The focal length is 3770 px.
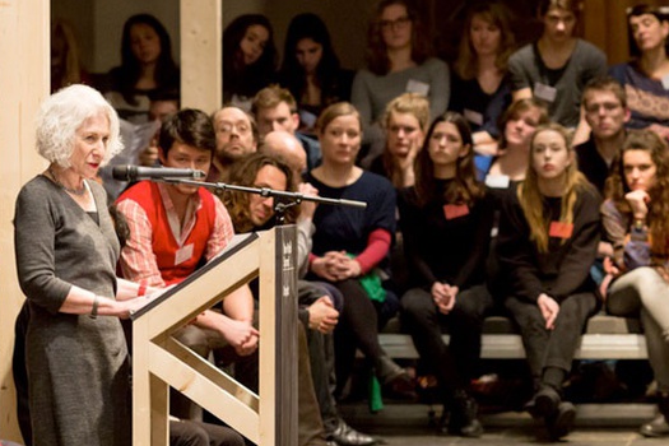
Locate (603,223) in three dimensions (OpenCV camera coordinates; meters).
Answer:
(1.04, 0.00, 14.56)

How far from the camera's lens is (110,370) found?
994cm

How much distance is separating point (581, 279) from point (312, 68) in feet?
9.56

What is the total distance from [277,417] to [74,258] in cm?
88

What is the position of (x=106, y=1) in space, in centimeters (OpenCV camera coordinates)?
(-124, -121, 2051)

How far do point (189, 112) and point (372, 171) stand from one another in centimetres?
347

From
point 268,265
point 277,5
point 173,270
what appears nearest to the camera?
point 268,265

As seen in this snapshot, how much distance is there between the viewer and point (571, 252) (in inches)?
566

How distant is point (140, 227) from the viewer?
10.8 meters

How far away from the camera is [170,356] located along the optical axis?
9.53m

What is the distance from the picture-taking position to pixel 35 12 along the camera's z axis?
35.5ft

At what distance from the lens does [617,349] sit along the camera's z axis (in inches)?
553

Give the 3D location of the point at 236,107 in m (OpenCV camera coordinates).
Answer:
(-0.36, -0.42, 13.72)

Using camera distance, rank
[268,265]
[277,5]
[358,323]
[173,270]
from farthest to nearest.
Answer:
[277,5], [358,323], [173,270], [268,265]

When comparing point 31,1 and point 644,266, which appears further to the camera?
point 644,266

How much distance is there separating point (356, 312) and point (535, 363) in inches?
28.2

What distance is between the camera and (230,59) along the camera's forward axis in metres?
17.2

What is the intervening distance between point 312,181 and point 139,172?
5.11 meters

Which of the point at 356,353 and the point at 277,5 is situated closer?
the point at 356,353

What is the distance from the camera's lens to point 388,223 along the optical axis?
14298 millimetres

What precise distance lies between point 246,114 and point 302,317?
5.35ft

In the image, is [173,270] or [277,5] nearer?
[173,270]

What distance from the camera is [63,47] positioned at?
17.0 meters
